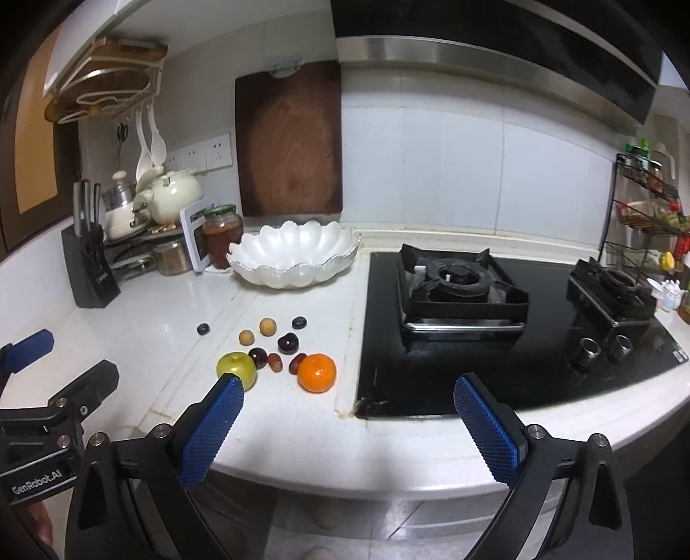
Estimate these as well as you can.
Query: How far is the spot at (304, 155) from me, looking through this camera?
[A] 54.9 cm
[B] 112.1 cm
Result: A
Query: How far is the spot at (517, 281) from me, looking through this camera?
[A] 11.2 cm
[B] 48.9 cm
[C] 23.4 cm
Result: B
Query: How far is the spot at (481, 158) from me, looking through this camera?
[A] 52.5 cm
[B] 28.1 cm
[C] 8.0 cm
[D] 15.0 cm
Result: A
Query: How far is the spot at (433, 306) from me, looking through this camera?
[A] 124.5 cm
[B] 34.9 cm
[C] 65.9 cm
Result: B
Query: How far is the spot at (368, 396) from me, looking through this camera?
[A] 39.9 cm
[B] 12.9 cm
[C] 27.4 cm
[D] 18.7 cm
Result: C
Query: How far is the spot at (308, 91) from me, looking through this camera?
[A] 86.7 cm
[B] 24.8 cm
[C] 46.4 cm
[D] 13.3 cm
Result: C
Query: From where this photo was taken, how far away is the spot at (250, 196)?
[A] 61.1 cm
[B] 40.2 cm
Result: A
Query: Estimate, in the real 3D scene, the distance from the spot at (433, 306) to the spot at (308, 91).
[A] 108.4 cm
[B] 53.1 cm
[C] 26.1 cm
Result: B
